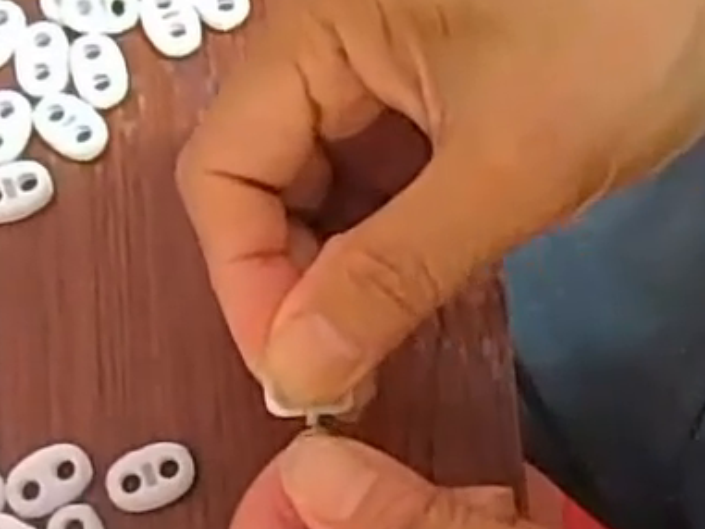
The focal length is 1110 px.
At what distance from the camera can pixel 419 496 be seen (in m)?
0.207

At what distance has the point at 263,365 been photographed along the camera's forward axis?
0.211 metres

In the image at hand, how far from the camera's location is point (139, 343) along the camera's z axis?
295 millimetres

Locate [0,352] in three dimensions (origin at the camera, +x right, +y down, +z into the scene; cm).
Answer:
(-9.4, 2.4, 29.0)

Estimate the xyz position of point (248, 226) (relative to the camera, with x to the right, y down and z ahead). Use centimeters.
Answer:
(-2.0, -0.7, 21.6)

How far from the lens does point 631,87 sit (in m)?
0.205

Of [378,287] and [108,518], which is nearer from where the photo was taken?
[378,287]

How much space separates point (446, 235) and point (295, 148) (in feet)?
0.116

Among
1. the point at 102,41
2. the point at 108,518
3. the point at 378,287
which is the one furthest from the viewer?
the point at 102,41

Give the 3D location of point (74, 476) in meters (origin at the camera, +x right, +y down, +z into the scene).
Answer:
(-0.072, 0.055, 0.280)

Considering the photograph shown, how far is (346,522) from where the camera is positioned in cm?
20.6

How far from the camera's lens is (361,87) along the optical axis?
0.214 m

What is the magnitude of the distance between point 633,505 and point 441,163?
12.60 inches

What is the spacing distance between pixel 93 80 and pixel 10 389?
9.1cm

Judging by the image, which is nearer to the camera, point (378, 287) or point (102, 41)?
point (378, 287)

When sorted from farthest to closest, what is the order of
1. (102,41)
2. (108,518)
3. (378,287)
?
(102,41), (108,518), (378,287)

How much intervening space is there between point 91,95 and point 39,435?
0.097m

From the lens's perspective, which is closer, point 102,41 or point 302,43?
point 302,43

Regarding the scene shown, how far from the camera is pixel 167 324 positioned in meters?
0.298

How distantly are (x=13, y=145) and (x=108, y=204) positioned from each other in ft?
0.103

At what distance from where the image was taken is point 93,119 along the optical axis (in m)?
0.308

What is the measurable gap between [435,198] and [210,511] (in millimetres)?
118

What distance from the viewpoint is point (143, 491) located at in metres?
0.278
